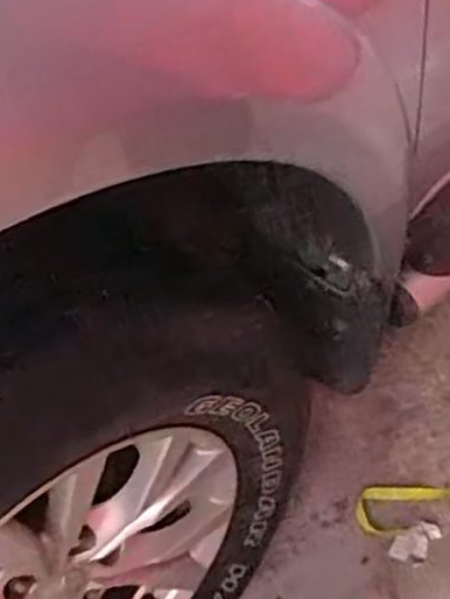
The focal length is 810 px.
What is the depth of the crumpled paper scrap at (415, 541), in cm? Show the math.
Edge pixels: (428, 521), (399, 562)
Actual span ≈ 8.0 cm
Apparent span = √((428 − 399)² + (562 − 521)²) = 50 px
Depth = focal length × actual span / apparent span = 810 × 8.0 / 50 = 129.6 cm
